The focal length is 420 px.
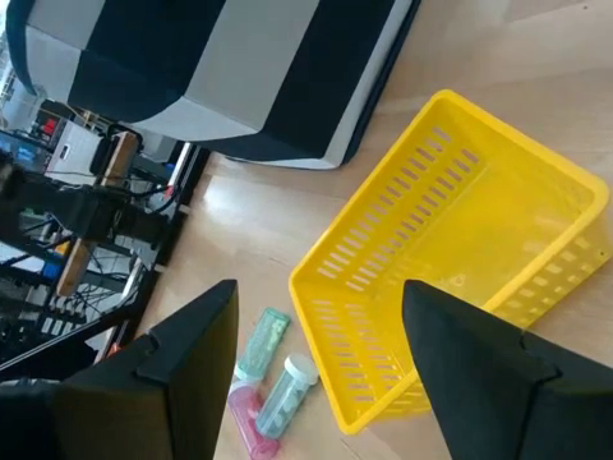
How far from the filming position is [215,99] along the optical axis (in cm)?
28.8

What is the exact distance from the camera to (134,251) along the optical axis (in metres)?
0.777

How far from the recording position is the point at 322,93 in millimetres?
336

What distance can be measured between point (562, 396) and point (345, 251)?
21.7cm

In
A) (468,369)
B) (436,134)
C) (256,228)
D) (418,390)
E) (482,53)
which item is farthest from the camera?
(256,228)

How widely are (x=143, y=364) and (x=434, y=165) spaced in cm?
22.2

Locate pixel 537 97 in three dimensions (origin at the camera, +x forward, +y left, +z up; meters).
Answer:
(0.248, -0.135, 0.078)

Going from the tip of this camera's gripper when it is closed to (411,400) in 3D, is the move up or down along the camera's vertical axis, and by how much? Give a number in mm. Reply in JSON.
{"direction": "down", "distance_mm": 64}

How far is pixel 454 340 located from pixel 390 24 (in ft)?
1.122

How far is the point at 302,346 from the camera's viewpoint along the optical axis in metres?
0.337

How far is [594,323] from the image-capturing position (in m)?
0.186

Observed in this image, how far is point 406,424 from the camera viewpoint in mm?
238

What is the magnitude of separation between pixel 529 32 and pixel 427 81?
7.7 cm

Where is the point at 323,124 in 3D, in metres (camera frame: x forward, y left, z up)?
(0.345, -0.014, 0.088)

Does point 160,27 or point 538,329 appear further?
point 160,27

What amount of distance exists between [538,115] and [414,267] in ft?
0.375

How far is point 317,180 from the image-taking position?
1.334ft

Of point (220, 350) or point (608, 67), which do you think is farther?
point (608, 67)

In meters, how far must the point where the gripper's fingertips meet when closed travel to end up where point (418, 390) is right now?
0.111

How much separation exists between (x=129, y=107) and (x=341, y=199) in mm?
195

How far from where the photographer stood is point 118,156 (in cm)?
182.6

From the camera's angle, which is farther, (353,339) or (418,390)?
(353,339)

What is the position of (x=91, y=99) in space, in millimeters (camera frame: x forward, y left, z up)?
(327, 175, 106)

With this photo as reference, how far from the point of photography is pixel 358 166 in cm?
36.2

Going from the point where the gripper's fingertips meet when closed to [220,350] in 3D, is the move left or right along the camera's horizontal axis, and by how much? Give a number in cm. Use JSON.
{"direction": "left", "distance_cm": 2.3}

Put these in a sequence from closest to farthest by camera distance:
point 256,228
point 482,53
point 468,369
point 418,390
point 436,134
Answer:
point 468,369 → point 418,390 → point 436,134 → point 482,53 → point 256,228

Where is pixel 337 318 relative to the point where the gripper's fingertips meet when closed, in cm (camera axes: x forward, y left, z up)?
(15.6, -1.4, -3.9)
